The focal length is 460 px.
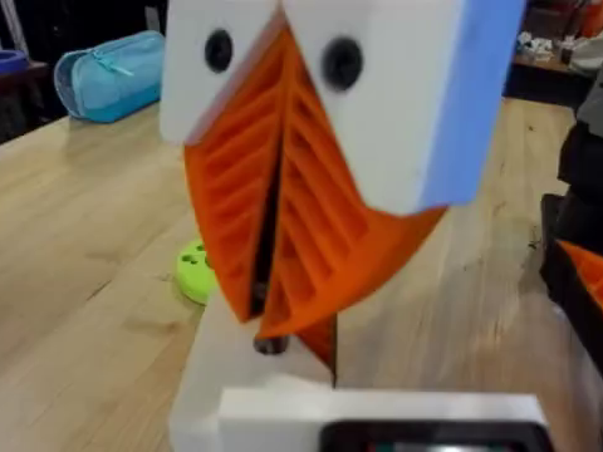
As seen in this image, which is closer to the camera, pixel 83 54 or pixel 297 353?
pixel 297 353

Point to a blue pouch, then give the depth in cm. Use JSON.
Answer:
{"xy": [114, 72], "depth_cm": 72.7}

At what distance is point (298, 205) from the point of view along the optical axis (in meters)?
0.128

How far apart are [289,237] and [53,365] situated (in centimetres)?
30.0

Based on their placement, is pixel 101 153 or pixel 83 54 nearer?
pixel 101 153

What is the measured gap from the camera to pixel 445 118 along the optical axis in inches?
3.69

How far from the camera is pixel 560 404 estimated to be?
320 mm

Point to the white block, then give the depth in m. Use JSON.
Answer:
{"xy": [248, 377], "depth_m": 0.122}

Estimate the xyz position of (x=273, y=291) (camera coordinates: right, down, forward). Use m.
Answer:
(-0.008, 0.020, 0.139)

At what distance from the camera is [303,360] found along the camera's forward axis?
155mm

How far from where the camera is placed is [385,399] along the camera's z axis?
0.276ft

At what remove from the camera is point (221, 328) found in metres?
0.166

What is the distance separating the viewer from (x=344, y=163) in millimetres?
115

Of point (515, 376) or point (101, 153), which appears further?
point (101, 153)

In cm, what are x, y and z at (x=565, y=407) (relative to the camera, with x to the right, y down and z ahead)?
(19.1, 13.1, 31.8)

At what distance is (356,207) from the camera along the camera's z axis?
4.58 inches

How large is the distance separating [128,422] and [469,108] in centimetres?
30.8

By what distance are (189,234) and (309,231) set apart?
1.248 feet

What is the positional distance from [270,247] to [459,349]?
0.271 metres

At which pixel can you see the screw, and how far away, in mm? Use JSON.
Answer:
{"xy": [270, 342], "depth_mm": 157}
